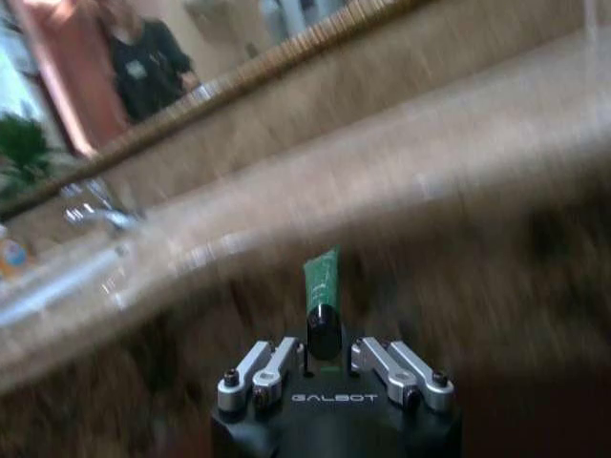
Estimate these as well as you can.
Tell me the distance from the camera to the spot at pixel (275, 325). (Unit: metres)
about 0.47 meters
